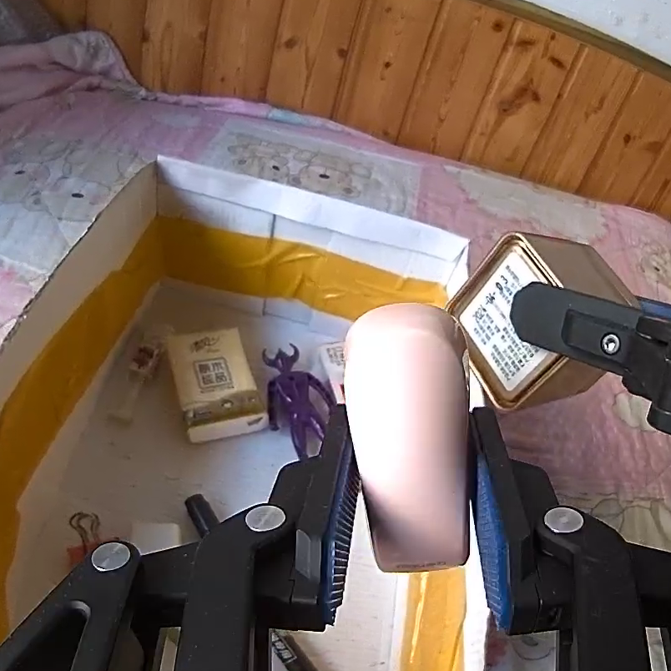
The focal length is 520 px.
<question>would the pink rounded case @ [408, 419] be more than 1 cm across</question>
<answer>Yes</answer>
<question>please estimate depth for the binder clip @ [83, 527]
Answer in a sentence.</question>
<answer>In camera coordinates, the binder clip @ [83, 527] has a depth of 23.5 cm.</answer>
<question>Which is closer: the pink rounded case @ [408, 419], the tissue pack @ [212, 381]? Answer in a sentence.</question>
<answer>Comparing how far the pink rounded case @ [408, 419] and the tissue pack @ [212, 381] are from the camera, the nearer is the pink rounded case.</answer>
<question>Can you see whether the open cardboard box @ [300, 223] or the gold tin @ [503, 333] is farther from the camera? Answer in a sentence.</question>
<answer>Depth comparison of the open cardboard box @ [300, 223] and the gold tin @ [503, 333]: the farther is the open cardboard box.</answer>
